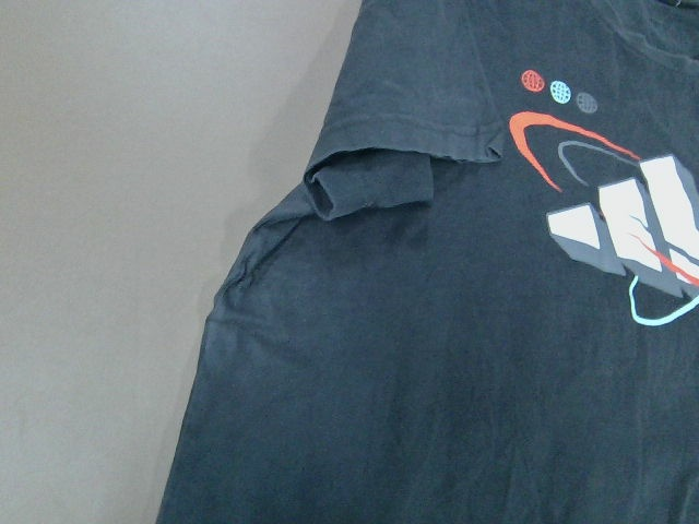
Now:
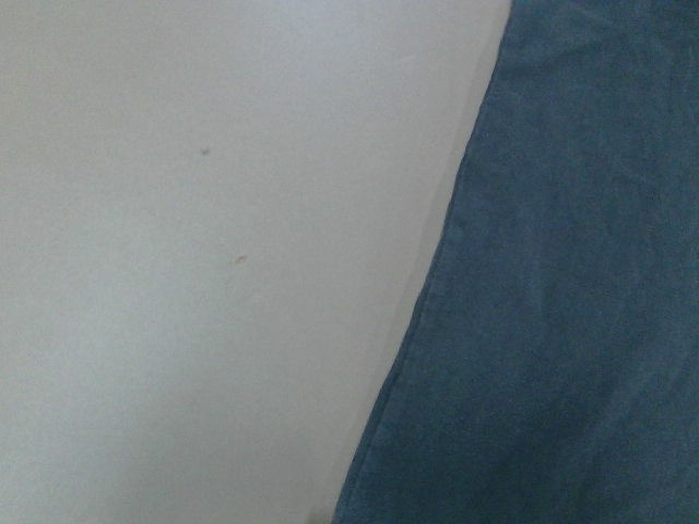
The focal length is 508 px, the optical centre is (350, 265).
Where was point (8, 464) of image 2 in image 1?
out of view
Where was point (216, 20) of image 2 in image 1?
out of view
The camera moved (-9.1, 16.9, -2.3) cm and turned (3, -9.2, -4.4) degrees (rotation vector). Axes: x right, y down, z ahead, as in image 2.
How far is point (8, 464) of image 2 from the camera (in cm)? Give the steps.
Same point in image 1: out of view, so can't triangulate
Depth ≈ 19.4 cm
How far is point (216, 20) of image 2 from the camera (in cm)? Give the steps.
Same point in image 1: out of view, so can't triangulate
Depth ≈ 26.2 cm
